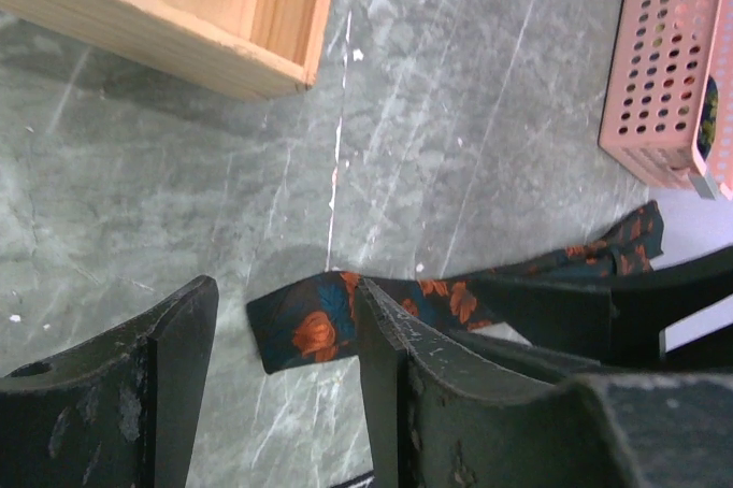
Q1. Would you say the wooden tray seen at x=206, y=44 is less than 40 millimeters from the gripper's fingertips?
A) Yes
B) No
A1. B

